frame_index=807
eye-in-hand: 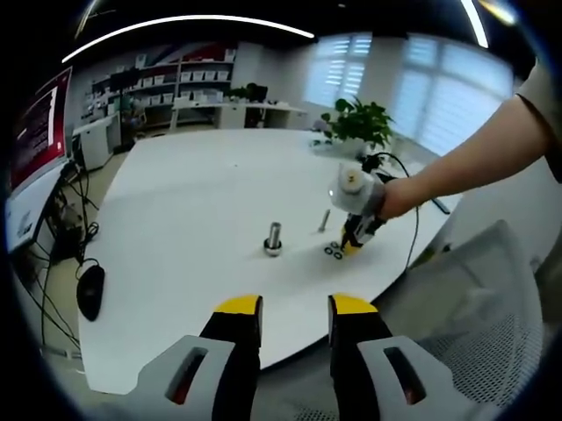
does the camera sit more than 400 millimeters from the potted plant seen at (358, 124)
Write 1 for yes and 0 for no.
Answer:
1
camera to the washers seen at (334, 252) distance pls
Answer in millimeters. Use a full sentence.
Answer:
The washers seen at (334, 252) have a depth from the camera of 389 millimeters.
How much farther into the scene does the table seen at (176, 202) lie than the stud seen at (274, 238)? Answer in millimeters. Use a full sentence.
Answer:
The range offset of the table seen at (176, 202) beyond the stud seen at (274, 238) is 83 millimeters.
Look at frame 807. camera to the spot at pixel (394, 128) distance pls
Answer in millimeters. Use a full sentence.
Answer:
Relative to the camera, the spot at pixel (394, 128) sits at a depth of 2233 millimeters.
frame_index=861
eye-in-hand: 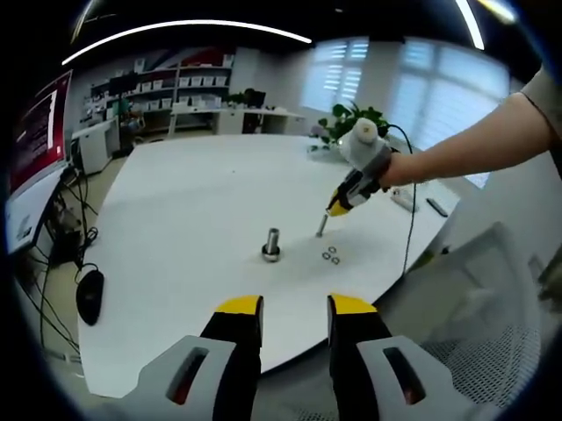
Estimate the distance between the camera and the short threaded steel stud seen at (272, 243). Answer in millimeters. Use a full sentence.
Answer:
In this image, the depth of the short threaded steel stud seen at (272, 243) is roughly 334 millimeters.
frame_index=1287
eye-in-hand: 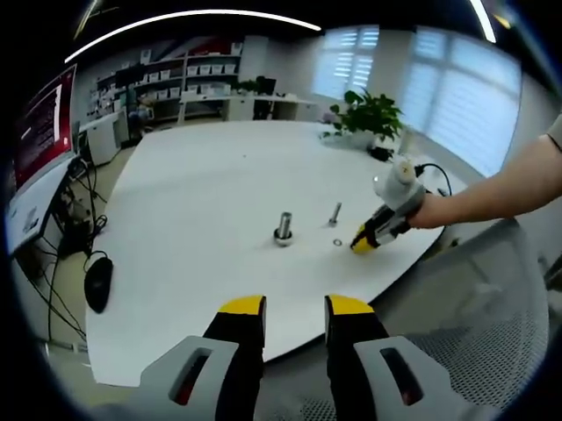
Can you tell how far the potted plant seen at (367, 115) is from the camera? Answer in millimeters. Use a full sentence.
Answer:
From the viewpoint of this photo, the potted plant seen at (367, 115) is 850 millimeters away.
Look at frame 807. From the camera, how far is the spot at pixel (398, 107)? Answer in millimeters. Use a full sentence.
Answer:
Seen from the camera, the spot at pixel (398, 107) lies at a depth of 2052 millimeters.
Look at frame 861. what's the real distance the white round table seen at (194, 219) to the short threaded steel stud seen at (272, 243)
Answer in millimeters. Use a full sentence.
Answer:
The 3D distance between the white round table seen at (194, 219) and the short threaded steel stud seen at (272, 243) comes to 215 millimeters.
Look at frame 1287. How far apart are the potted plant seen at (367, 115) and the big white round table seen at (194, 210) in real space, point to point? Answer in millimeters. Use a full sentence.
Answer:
The direct distance between the potted plant seen at (367, 115) and the big white round table seen at (194, 210) works out to 939 millimeters.
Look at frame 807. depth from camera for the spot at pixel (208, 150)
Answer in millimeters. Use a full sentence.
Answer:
In camera coordinates, the spot at pixel (208, 150) has a depth of 722 millimeters.
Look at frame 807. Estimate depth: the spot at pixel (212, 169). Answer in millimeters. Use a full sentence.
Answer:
In camera coordinates, the spot at pixel (212, 169) has a depth of 585 millimeters.
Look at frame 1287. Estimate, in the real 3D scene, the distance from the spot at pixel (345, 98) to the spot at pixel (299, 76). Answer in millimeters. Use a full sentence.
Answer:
The real-world distance between the spot at pixel (345, 98) and the spot at pixel (299, 76) is approximately 4552 millimeters.
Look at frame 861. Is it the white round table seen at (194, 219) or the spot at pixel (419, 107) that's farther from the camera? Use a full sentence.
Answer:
Comparing the white round table seen at (194, 219) with the spot at pixel (419, 107), the object at greater depth is the spot at pixel (419, 107).
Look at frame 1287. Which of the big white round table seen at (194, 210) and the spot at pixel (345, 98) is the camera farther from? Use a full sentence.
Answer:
Looking at the big white round table seen at (194, 210) and the spot at pixel (345, 98), the one further back is the spot at pixel (345, 98).
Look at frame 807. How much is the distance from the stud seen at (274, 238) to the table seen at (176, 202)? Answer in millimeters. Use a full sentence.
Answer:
The table seen at (176, 202) lies at a distance from the stud seen at (274, 238) of about 291 millimeters.
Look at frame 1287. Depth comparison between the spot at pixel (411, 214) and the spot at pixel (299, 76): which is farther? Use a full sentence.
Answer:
When the spot at pixel (411, 214) and the spot at pixel (299, 76) are compared by camera distance, the farther is the spot at pixel (299, 76).
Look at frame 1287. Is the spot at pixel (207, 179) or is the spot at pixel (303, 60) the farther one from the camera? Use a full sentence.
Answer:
Of the spot at pixel (207, 179) and the spot at pixel (303, 60), the more distant from the viewpoint is the spot at pixel (303, 60).
